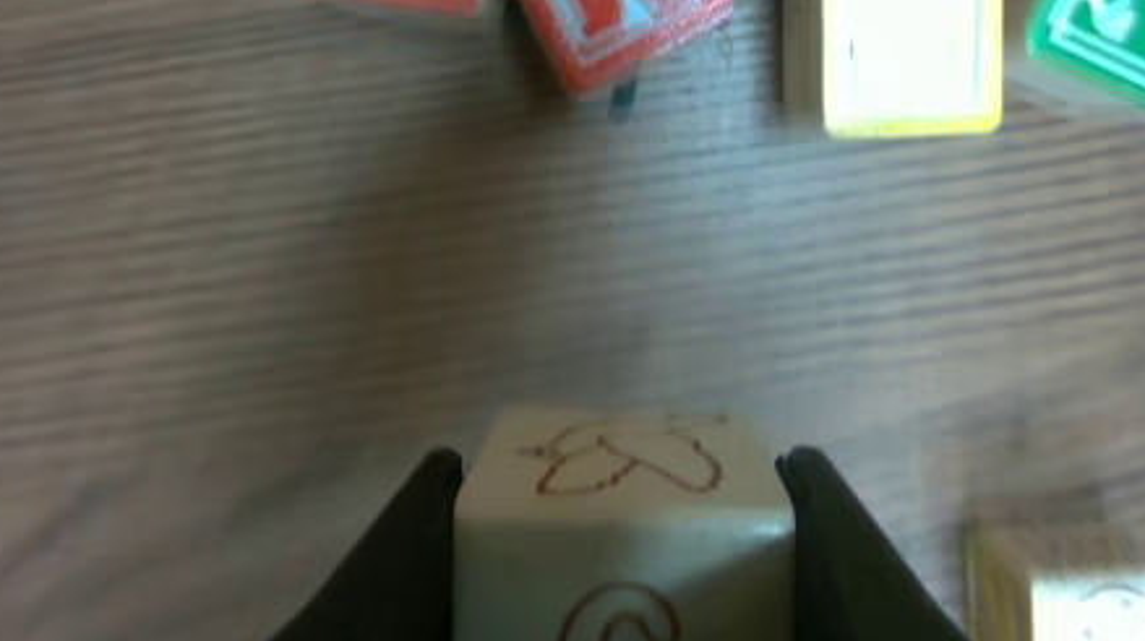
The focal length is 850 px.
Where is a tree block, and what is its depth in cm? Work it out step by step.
Pixel: (895, 3)
Endpoints: (784, 40), (1001, 32)
Size in pixels = sqrt((1001 - 784)**2 + (40 - 32)**2) = 217 px
Physical size ~ 3.7 cm
Depth = focal length * physical size / size in pixels = 850 * 3.7 / 217 = 14.5 cm
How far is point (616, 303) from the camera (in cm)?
17.3
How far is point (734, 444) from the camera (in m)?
0.093
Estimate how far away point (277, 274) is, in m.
0.172
